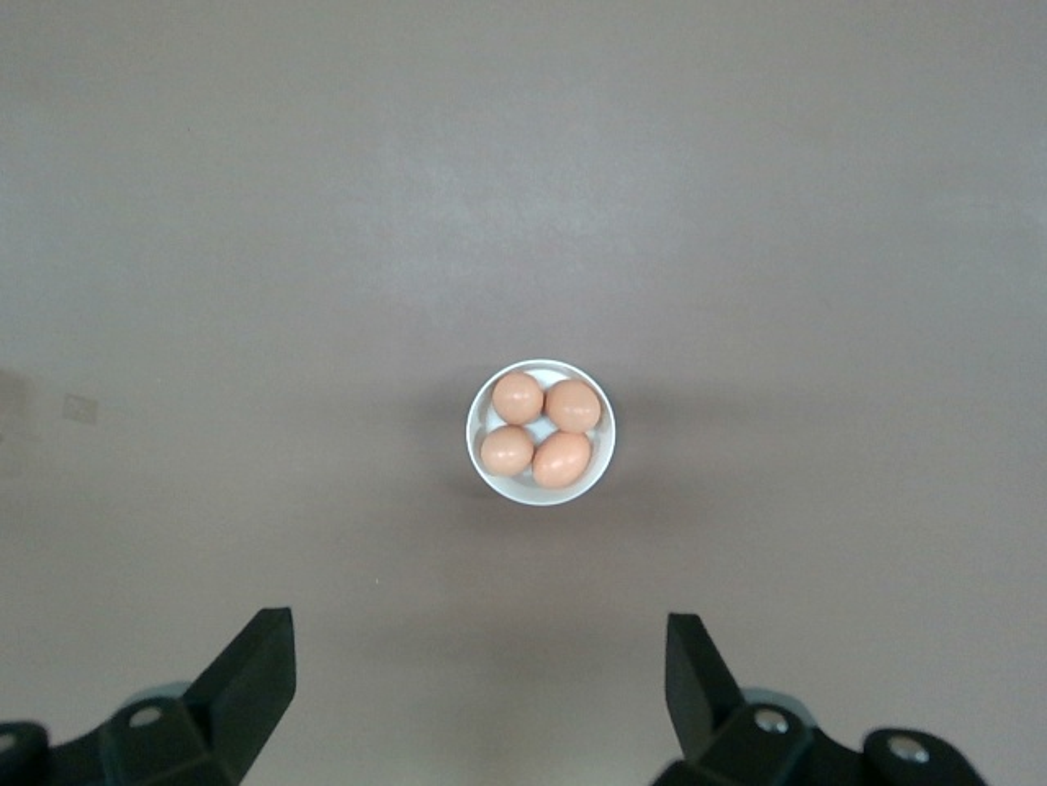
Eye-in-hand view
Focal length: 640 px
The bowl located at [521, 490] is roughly 12.1 cm across.
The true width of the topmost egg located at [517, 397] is 4.2 cm.
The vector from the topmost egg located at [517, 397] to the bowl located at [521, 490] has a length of 8.3 cm.
